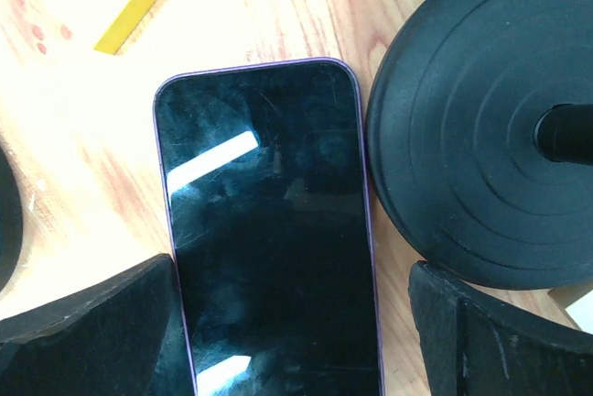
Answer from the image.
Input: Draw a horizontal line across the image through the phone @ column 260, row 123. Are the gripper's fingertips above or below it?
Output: Below.
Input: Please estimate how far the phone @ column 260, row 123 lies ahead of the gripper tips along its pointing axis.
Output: 2.9cm.
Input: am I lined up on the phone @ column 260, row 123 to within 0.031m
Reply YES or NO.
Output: NO
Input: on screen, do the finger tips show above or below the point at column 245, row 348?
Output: Above.
